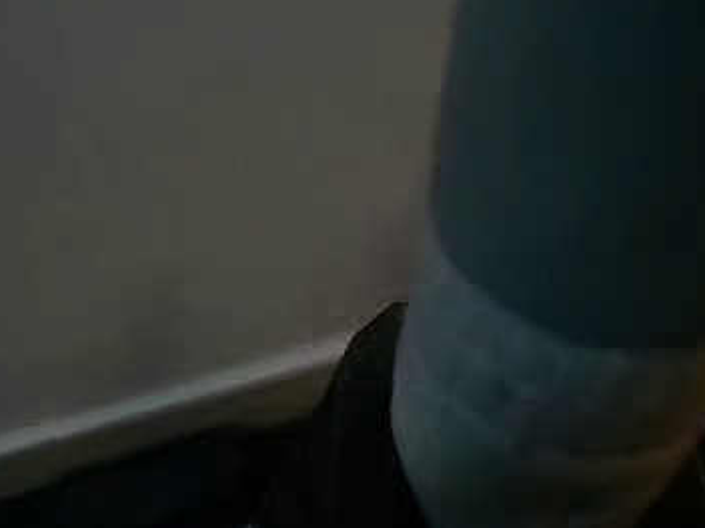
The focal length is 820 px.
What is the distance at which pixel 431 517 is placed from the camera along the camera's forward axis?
65 millimetres

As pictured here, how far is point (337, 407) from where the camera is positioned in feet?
0.255

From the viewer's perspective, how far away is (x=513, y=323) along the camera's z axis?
2.06 inches

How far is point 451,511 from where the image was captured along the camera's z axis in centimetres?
6.3

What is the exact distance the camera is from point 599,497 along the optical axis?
5.9cm

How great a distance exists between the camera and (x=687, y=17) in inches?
1.49

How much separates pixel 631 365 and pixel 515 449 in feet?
0.036

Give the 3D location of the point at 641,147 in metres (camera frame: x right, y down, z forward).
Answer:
(0.016, -0.006, 0.043)

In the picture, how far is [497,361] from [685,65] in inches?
0.92

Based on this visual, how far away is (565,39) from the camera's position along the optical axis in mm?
44

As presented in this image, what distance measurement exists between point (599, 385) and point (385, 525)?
22 mm

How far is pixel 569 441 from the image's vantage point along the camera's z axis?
5.5 cm

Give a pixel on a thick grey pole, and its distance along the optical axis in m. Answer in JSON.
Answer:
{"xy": [681, 133], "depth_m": 0.041}

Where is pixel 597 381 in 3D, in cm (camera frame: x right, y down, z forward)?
(1.6, 0.8, 5.2)
